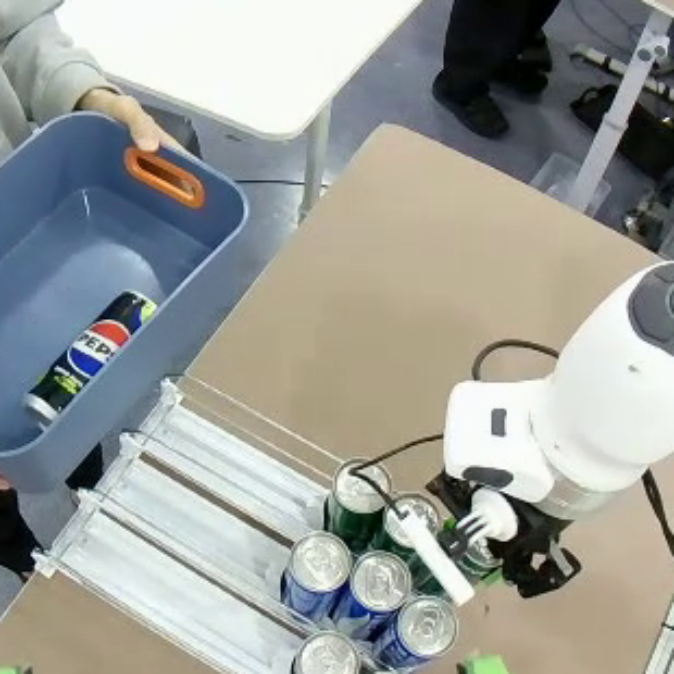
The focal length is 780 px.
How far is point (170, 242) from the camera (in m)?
0.66
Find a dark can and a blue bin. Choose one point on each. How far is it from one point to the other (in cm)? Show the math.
Dark can: pixel (320, 559), depth ≈ 63.7 cm
Blue bin: pixel (83, 220), depth ≈ 67.0 cm
Gap in the image plane ≈ 35.8 cm
Depth gap = 67.0 - 63.7 = 3.3 cm
Distance = sqrt(gap in the image plane^2 + depth gap^2) = sqrt(35.8^2 + 3.3^2) = 36.0 cm
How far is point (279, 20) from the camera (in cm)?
116.1
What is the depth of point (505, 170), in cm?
220.8
